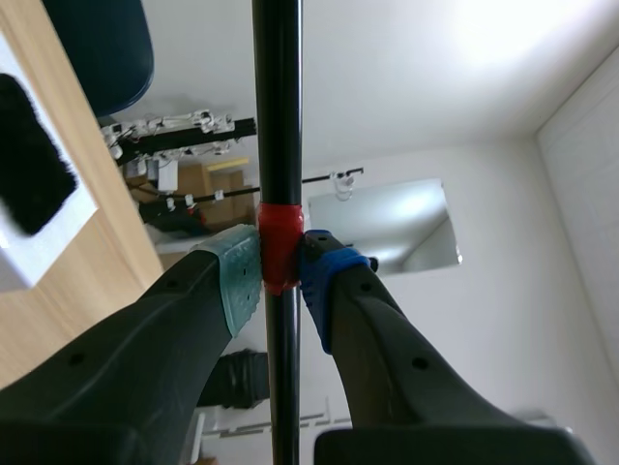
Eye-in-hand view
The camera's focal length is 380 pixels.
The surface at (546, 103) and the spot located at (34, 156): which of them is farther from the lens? The surface at (546, 103), I'd say.
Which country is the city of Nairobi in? Kenya
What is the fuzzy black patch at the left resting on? a white surface
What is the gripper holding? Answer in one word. rod
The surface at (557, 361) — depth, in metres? 2.2 metres from the camera.
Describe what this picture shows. A gripper with one pale green fingertip and one blue-wrapped fingertip grips a black rod at a red section, in a white-walled room with a wooden surface to the left and boxes in the background.
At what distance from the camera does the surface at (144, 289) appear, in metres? Around 0.6 metres.
